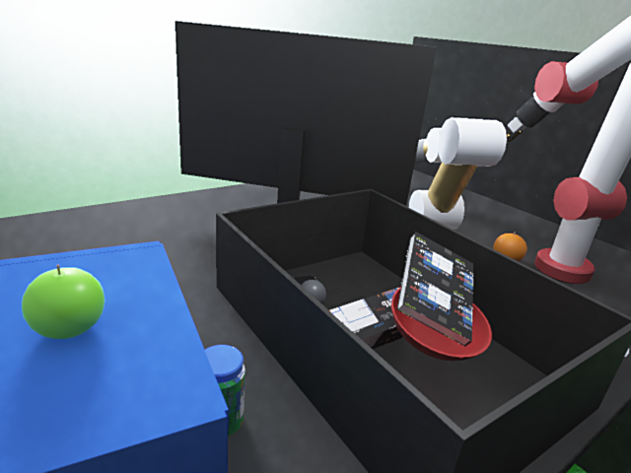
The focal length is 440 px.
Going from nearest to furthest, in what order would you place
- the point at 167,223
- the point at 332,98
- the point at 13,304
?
the point at 13,304
the point at 332,98
the point at 167,223

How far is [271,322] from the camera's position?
2.405ft

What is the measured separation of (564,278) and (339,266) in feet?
1.821

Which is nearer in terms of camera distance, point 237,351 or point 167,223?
point 237,351

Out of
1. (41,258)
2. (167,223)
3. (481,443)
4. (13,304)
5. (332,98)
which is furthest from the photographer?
(167,223)

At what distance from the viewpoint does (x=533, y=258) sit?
1194mm

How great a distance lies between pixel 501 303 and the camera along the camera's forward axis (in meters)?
0.816

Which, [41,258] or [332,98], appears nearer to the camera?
[41,258]

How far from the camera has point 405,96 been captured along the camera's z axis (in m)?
1.023

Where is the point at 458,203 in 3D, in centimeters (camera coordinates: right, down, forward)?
(37.5, -8.6, 115.1)

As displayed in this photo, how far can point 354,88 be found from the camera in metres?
1.034

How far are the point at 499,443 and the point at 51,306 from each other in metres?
0.486

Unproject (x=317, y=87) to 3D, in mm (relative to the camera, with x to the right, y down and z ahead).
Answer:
(6, -355, 1047)

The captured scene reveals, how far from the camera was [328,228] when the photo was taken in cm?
103.3

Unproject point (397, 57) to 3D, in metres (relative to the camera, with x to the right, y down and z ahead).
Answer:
(0.185, -0.403, 0.992)

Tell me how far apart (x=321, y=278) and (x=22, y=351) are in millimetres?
641

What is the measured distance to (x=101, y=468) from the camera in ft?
1.123

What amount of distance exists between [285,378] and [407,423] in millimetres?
268

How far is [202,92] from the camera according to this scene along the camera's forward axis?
1.099 m

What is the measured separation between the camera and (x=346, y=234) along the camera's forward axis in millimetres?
1075

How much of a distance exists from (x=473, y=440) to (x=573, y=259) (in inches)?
32.15

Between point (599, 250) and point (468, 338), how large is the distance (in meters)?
0.848
